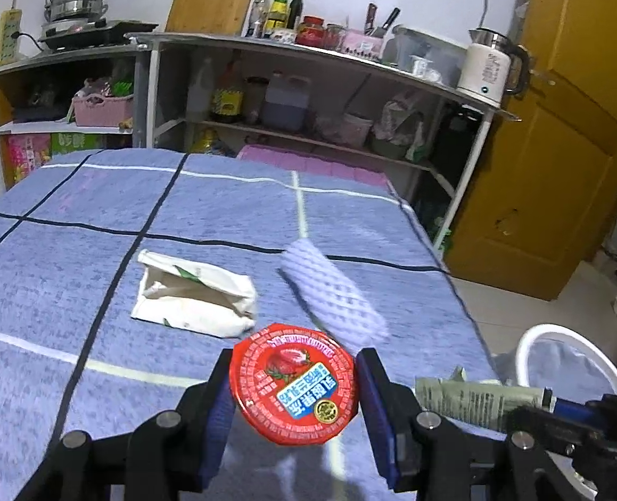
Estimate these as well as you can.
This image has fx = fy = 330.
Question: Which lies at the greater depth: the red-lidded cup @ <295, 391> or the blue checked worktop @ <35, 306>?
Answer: Looks like the blue checked worktop.

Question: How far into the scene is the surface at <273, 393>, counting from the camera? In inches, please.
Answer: 3.8 in.

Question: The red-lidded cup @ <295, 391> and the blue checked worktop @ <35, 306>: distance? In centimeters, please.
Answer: About 22.9 cm, straight-line.

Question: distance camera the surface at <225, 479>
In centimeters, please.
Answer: Its depth is about 14.0 cm.

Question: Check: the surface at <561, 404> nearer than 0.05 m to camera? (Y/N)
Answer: N

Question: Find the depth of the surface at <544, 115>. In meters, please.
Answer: It's 0.903 m away.

